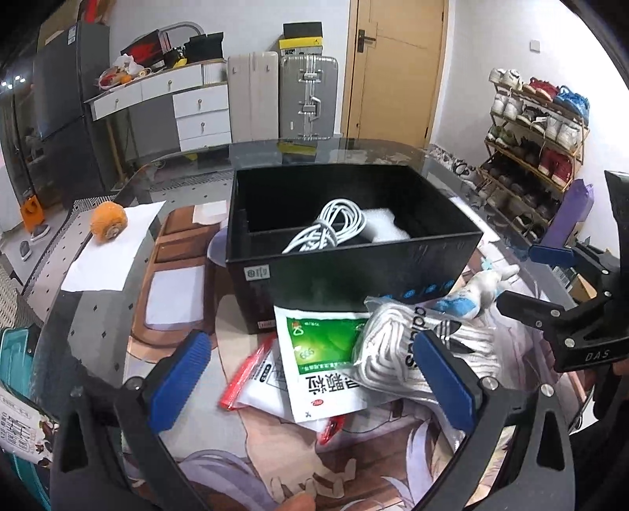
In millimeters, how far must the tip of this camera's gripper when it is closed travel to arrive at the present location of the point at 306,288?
23

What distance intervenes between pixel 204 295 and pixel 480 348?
21.3 centimetres

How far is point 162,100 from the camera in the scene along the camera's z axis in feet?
4.03

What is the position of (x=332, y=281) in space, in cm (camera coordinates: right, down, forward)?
(1.2, 1.2, 14.3)

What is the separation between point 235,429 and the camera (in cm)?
11.6

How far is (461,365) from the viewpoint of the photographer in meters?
0.07

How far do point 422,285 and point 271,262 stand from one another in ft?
0.40

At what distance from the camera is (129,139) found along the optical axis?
4.459 feet

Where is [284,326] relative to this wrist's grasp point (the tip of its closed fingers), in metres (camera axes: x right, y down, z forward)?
(-0.017, 0.004, 0.011)

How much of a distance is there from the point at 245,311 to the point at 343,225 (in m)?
0.13

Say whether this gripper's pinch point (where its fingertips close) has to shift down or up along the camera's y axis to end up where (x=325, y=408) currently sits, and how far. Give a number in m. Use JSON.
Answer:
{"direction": "down", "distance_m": 0.040}

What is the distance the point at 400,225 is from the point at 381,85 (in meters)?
2.03

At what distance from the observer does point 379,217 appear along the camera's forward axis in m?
0.24

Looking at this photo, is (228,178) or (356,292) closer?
(356,292)

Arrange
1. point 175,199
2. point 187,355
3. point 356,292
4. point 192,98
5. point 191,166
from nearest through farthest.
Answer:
point 187,355 < point 356,292 < point 175,199 < point 191,166 < point 192,98

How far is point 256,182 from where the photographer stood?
0.683 ft

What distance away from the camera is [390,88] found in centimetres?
159.3

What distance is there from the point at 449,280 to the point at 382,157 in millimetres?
374

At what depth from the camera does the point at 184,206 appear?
29.2 cm

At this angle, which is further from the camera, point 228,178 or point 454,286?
point 228,178

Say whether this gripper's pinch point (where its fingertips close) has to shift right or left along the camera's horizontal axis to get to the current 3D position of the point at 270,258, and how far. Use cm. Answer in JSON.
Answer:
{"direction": "left", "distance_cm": 2.1}

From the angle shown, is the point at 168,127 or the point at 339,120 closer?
the point at 168,127

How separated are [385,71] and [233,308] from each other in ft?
7.12

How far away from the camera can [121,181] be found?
1.35m

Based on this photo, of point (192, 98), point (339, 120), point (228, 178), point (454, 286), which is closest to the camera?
point (454, 286)

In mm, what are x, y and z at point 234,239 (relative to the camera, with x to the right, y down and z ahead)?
(-45, -13, 135)

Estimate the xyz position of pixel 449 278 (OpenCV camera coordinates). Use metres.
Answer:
(0.115, 0.015, 0.180)
